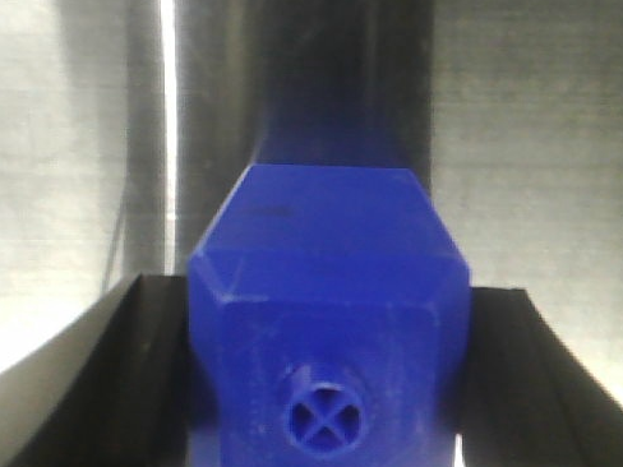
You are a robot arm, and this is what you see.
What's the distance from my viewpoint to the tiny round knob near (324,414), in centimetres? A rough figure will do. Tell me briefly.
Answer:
The distance between the lens and the tiny round knob near (324,414) is 9 cm.
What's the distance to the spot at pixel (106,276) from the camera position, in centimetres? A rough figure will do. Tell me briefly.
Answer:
The spot at pixel (106,276) sits 17 cm from the camera.
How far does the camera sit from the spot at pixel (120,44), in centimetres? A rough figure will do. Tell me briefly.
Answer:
The distance from the camera to the spot at pixel (120,44) is 15 cm.
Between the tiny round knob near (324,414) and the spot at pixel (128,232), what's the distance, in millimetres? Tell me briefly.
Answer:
Straight-line distance, the tiny round knob near (324,414) to the spot at pixel (128,232): 90 mm.
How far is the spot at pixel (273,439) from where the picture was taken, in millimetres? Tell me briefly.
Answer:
Along the camera's viewing axis, the spot at pixel (273,439) is 98 mm out.
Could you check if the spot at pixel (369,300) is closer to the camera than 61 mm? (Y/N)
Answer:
N
